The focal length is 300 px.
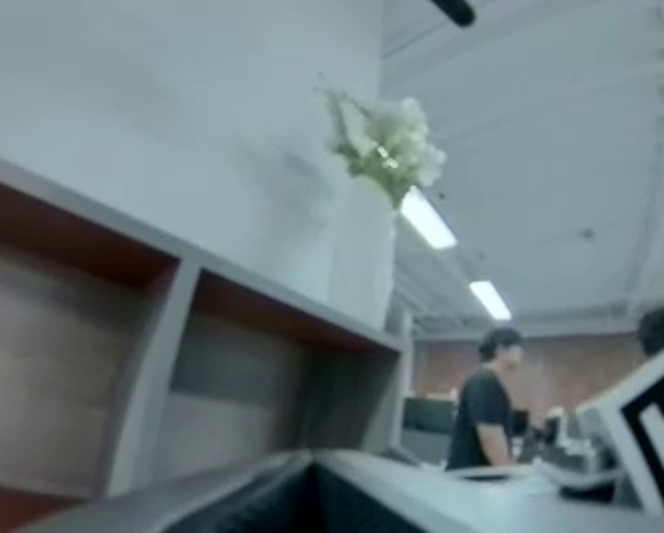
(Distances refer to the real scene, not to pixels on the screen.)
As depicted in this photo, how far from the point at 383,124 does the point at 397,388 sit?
322 mm

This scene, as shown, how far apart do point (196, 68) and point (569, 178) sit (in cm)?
251.7

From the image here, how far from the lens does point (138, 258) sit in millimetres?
168

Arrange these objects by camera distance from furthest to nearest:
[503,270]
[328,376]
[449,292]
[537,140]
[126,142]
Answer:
[449,292] → [503,270] → [537,140] → [328,376] → [126,142]

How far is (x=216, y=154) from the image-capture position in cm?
34.6

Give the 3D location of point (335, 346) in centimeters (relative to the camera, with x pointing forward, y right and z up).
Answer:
(34.6, 0.5, -9.4)

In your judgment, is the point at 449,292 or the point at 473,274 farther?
the point at 449,292

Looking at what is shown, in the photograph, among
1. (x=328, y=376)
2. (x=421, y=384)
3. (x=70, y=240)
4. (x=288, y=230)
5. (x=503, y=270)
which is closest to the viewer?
(x=70, y=240)

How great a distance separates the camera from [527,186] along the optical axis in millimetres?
2109

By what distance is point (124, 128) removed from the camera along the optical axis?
0.861 ft

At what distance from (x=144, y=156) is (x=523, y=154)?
2.272m

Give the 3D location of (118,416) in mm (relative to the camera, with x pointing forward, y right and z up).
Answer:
(162, -147, -101)

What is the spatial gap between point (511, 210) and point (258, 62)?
2539mm

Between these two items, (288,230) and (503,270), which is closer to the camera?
(288,230)

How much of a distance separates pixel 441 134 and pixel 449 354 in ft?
12.803

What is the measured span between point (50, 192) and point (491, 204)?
273.5cm

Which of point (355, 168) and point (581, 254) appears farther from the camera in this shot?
point (581, 254)

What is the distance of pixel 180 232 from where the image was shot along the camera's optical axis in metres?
0.294

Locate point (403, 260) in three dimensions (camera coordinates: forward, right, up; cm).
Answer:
(345.3, 82.8, 7.6)

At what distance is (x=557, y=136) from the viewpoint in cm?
165.7

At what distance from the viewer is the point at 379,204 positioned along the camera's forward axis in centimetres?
35.8

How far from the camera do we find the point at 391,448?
0.909ft

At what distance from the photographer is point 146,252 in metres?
0.160
